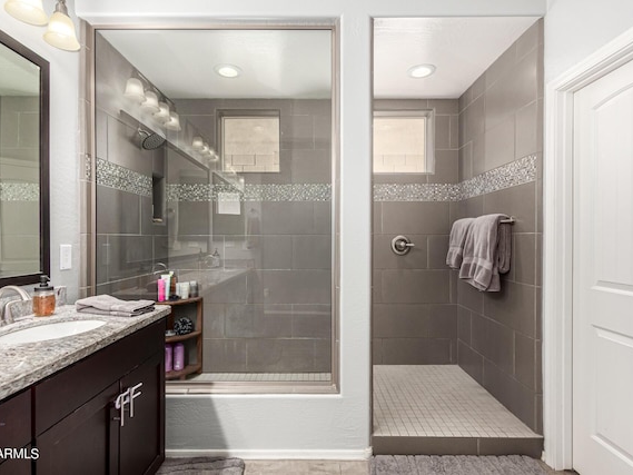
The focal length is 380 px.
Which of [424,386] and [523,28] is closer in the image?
[523,28]

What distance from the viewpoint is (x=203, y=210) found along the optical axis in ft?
7.64

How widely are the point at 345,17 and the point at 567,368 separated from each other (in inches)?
84.8

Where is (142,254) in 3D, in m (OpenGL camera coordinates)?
(-1.05, -0.10, -2.26)

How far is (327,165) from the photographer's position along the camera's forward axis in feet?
7.05

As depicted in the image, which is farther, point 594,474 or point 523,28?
point 523,28

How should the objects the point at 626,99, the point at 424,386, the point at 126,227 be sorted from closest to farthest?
the point at 626,99 < the point at 126,227 < the point at 424,386

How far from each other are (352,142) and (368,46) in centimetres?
53

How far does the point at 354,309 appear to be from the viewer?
204 centimetres

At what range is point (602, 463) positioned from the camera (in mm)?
1714

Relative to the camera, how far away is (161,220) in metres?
2.32

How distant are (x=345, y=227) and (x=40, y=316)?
1439 mm

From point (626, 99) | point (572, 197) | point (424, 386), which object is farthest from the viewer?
point (424, 386)

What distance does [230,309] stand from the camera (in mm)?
2333

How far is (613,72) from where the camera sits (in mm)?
1628

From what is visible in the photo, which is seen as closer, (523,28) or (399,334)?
(523,28)

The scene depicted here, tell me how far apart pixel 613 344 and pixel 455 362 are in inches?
66.0

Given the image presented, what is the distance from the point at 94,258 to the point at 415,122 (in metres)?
2.66

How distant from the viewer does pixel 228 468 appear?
1.91m

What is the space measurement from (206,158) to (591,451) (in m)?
2.55

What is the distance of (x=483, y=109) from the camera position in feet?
8.88

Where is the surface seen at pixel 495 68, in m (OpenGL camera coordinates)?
(1.20, 1.13, -2.51)

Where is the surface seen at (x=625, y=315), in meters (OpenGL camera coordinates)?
(1.31, -0.33, -1.59)
